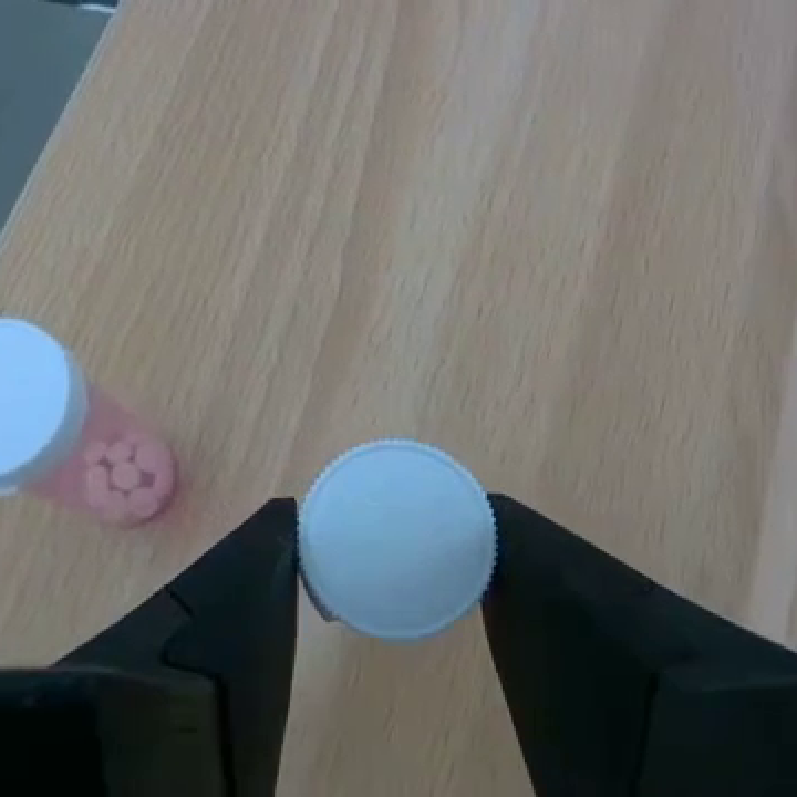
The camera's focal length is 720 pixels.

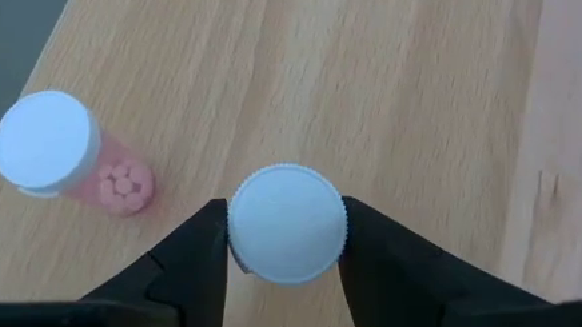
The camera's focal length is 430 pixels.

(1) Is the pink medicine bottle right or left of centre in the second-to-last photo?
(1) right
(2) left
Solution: 2
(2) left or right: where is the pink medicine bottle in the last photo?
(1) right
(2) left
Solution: 2
